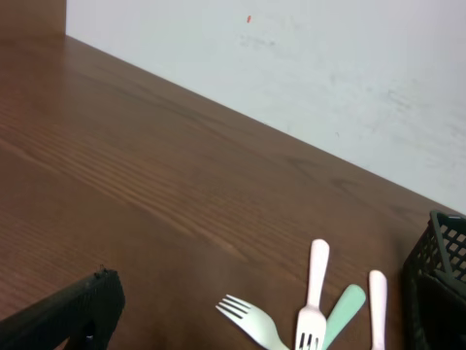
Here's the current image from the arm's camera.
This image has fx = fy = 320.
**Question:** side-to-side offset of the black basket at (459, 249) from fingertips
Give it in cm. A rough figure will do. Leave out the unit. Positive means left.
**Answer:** -23

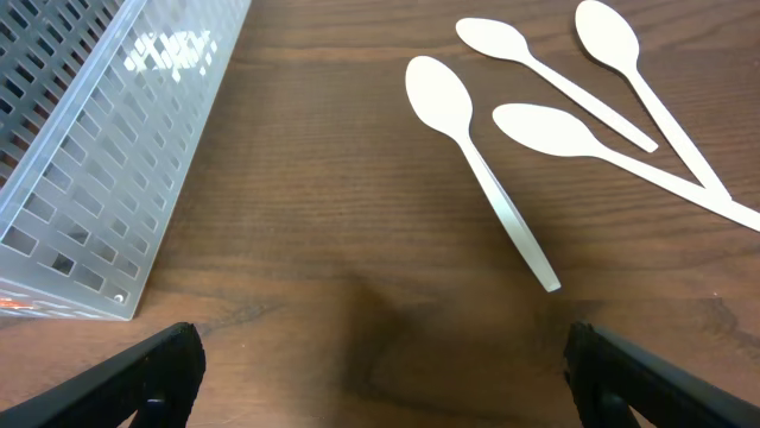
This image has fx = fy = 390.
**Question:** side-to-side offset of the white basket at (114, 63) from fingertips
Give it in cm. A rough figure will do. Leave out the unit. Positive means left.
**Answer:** 12

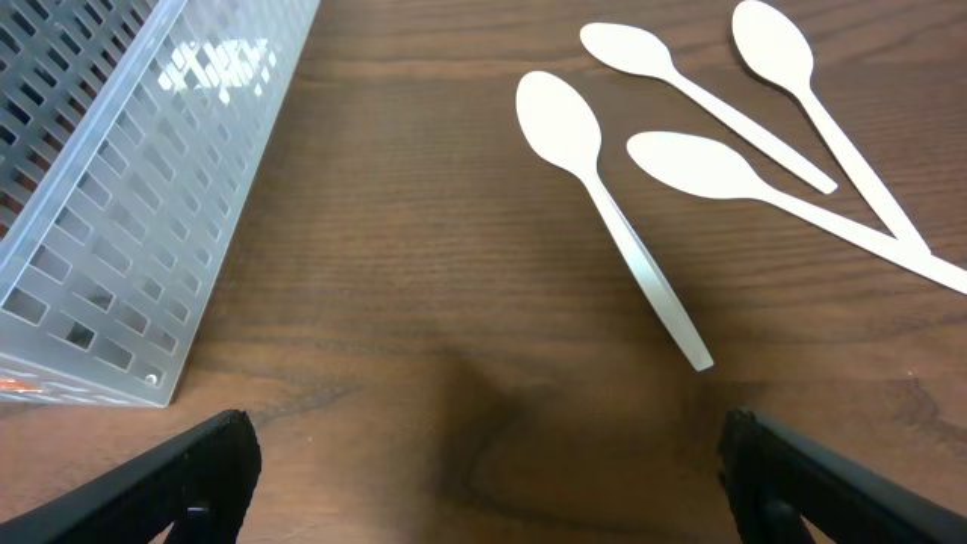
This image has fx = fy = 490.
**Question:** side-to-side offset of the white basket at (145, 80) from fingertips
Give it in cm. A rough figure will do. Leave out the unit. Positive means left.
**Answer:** 12

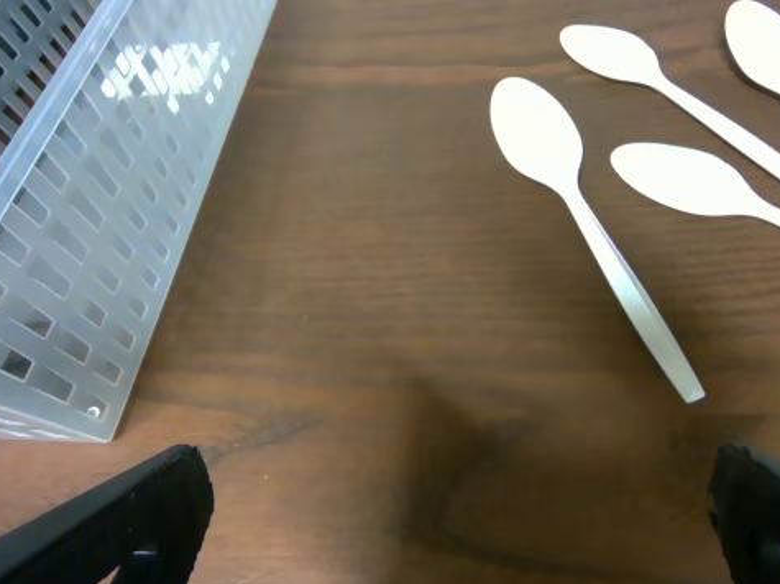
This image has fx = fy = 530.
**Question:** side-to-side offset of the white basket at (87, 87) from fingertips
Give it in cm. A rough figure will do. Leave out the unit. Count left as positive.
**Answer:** 12

